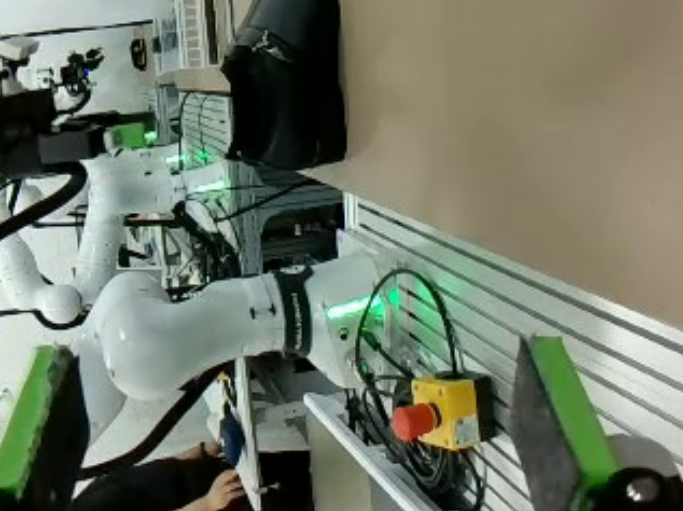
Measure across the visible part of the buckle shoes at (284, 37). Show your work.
True span ≈ 10.8 cm
Opposite edges: (234, 40), (339, 35)
Apparent span = √((339 - 234)² + (40 - 35)²) = 105 px
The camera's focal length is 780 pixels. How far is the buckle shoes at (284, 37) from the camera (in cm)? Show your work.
Depth = focal length · true span / apparent span = 780 · 10.8 / 105 = 80.2 cm
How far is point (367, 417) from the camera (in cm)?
110.0
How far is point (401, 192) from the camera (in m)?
0.66
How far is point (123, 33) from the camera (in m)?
5.09
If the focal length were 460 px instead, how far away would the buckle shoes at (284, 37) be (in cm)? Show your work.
Depth = focal length · true span / apparent span = 460 · 10.8 / 105 = 47.3 cm
